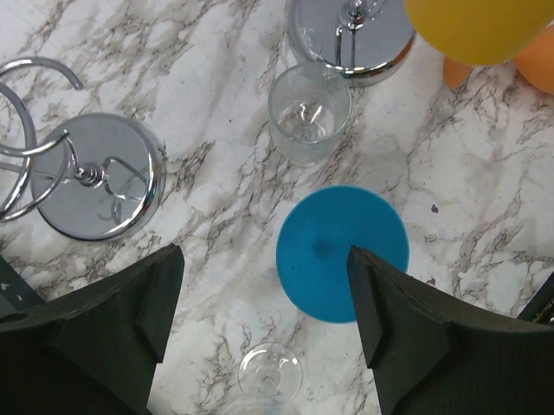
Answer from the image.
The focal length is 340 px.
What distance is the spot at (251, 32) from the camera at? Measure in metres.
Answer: 0.397 metres
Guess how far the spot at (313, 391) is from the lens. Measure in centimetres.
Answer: 36.0 centimetres
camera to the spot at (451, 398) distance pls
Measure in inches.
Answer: 2.6 inches
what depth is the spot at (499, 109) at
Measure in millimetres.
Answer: 381 millimetres
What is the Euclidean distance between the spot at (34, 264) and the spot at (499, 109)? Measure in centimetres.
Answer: 55.6 centimetres
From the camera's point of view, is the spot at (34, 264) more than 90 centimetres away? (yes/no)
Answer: no
